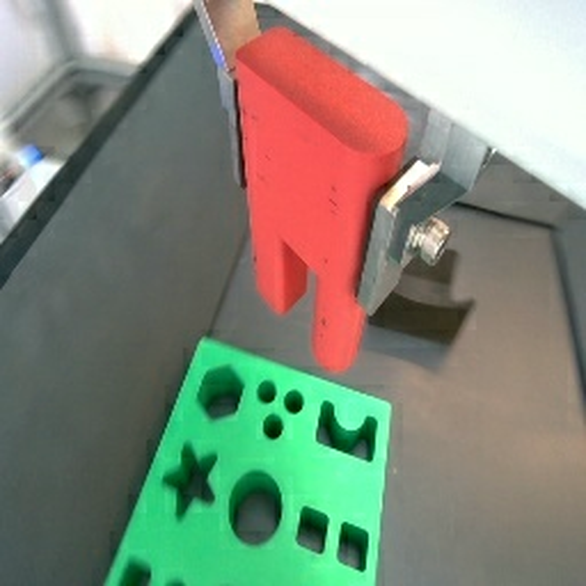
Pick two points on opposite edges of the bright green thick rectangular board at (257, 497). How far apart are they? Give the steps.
Real size ≈ 22.8 cm
Opposite edges: (154, 460), (378, 540)
Apparent size = √((378 - 154)² + (540 - 460)²) = 238 px
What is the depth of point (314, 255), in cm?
14.7
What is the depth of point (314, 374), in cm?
46.9
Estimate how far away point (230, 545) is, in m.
0.330
